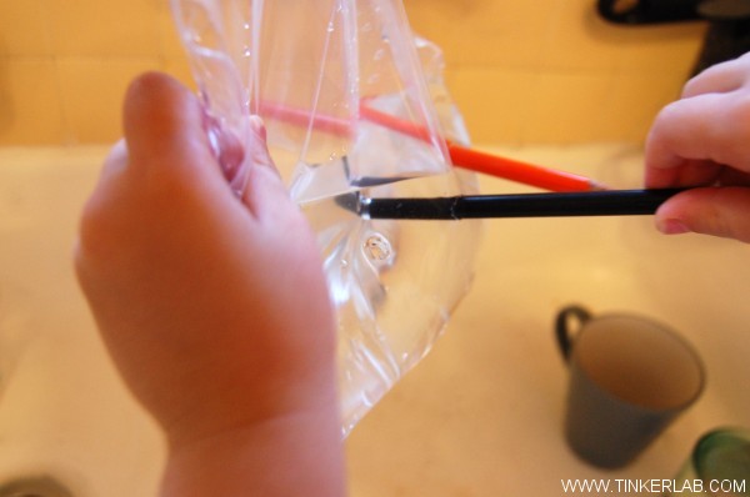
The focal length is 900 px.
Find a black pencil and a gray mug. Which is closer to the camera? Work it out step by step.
Black pencil: at (509, 204), depth: about 32.0 cm
Gray mug: at (623, 382), depth: about 50.6 cm
Compare the depths: 32.0 < 50.6
Closer: black pencil
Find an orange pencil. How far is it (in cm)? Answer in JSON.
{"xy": [453, 149], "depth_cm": 38.6}
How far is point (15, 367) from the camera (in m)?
0.484
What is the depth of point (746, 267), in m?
0.523
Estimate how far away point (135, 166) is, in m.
0.233
